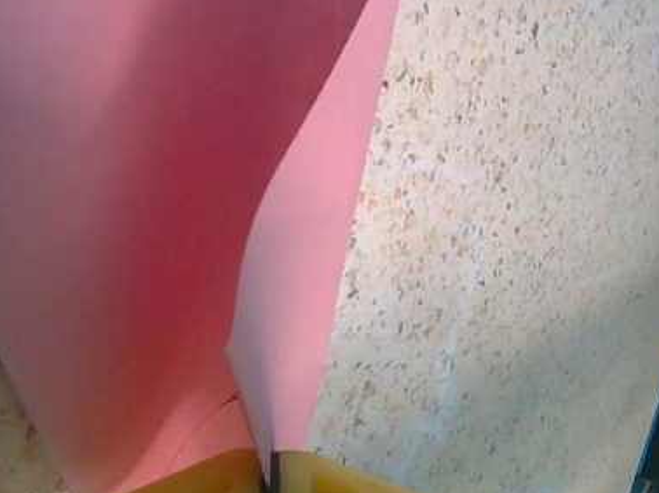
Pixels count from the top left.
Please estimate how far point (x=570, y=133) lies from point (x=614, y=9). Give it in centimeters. 4.1 cm
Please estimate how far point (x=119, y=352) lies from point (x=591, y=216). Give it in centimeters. 21.2 cm
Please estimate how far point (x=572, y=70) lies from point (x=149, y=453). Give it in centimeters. 16.5 cm
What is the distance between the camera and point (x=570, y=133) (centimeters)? 22.0 cm
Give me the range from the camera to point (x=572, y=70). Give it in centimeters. 20.6 cm
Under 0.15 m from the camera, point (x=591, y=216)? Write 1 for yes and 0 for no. 0
